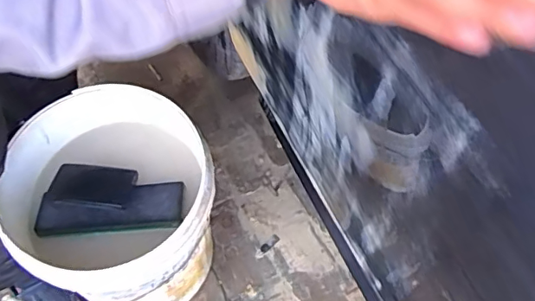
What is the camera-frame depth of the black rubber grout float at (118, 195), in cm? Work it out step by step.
Opposite edges: (42, 200), (182, 200)
Physical span across the line of sight ≈ 21.9 cm
Span in pixels = 182 - 42 = 140 px
Focal length ≈ 510 px
Distance = focal length × physical span / span in pixels = 510 × 21.9 / 140 = 79.8 cm
